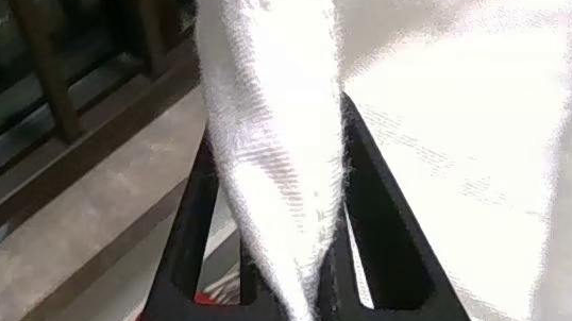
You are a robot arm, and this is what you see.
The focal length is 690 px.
- How much distance lies between point (73, 112) and point (40, 87), point to point in millimeters? A rough figure will do. Leave out the unit.
= 46
- How much distance lies between point (312, 128) and point (79, 212), point to point in millimeters? A rough figure will do. Leave out the unit.
= 699
- How much distance lies between point (279, 169) and point (76, 167), point to point in millimeters? A rough figure will do. Leave out the unit.
= 703
- What's the distance to point (279, 169) from the camera position in millimeters? A rough figure will do. Leave out the unit.
= 89
